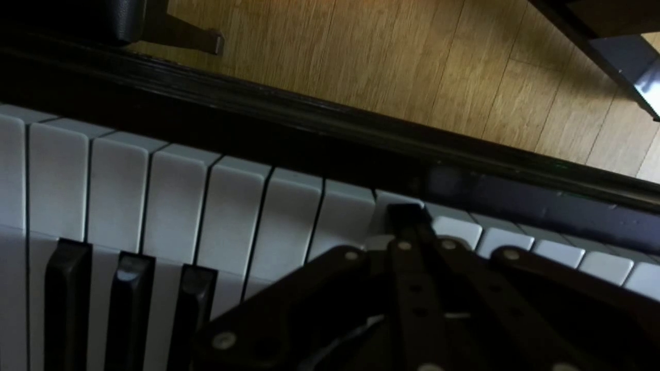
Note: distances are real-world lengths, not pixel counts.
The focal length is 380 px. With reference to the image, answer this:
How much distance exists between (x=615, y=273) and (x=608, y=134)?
0.928 m

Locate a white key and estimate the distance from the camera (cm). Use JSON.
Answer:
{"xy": [382, 206], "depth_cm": 16.0}

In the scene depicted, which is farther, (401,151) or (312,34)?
(312,34)

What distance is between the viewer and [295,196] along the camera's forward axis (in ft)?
0.513

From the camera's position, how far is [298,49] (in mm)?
840

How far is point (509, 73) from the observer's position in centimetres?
86.3

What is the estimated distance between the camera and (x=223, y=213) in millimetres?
158

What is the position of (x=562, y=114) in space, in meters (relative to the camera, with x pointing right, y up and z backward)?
(0.541, 0.172, -0.892)

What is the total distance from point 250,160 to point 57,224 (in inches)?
3.32

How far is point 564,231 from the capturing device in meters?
0.183

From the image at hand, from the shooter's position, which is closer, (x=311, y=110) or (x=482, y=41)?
(x=311, y=110)

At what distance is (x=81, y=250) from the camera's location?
0.161 metres

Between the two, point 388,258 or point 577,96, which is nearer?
point 388,258

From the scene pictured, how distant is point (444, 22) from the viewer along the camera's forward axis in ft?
2.716

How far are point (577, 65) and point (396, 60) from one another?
1.354 feet

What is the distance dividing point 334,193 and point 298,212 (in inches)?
0.68

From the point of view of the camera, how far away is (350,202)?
0.158 m

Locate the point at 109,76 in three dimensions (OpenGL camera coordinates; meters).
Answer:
(-0.097, 0.048, -0.164)
